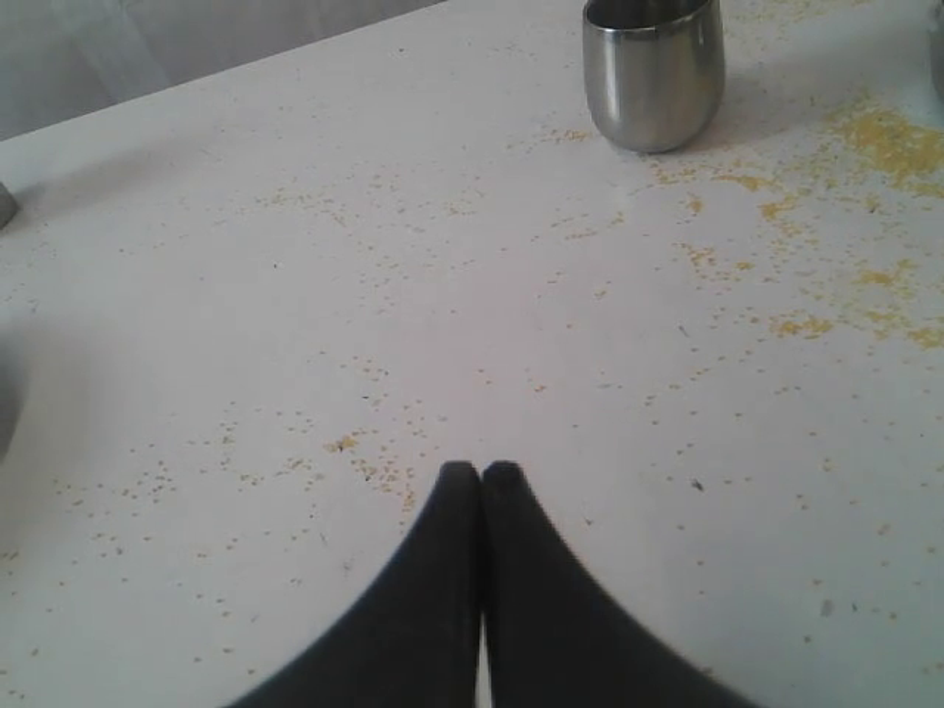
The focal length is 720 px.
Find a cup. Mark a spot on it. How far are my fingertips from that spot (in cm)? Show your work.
Where the fingertips would meet: at (479, 515), depth ≈ 12.0 cm
Cup: at (652, 70), depth ≈ 36.2 cm
Forward = object depth - fingertip depth = 36.2 - 12.0 = 24.2 cm
Right of the fingertips ≈ 8.9 cm
Down from the fingertips ≈ -15.7 cm
Distance = √(forward² + right² + down²) = √(24.2² + 8.9² + (-15.7)²) = 30.2 cm
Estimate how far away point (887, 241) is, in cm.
31.8
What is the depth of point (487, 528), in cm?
9.3
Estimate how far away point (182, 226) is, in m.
0.485
